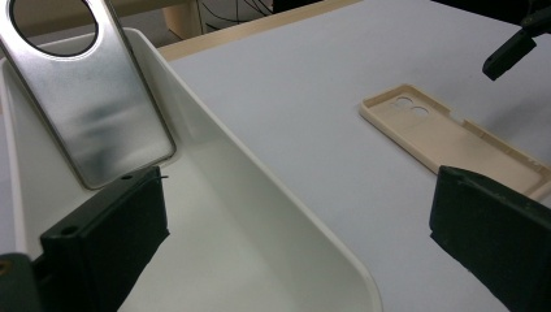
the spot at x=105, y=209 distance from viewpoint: 0.066 metres
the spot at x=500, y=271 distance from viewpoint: 0.068 metres
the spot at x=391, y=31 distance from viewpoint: 0.463 metres
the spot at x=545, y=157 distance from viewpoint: 0.266 metres
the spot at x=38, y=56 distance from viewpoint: 0.205 metres
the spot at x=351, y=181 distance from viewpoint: 0.246 metres
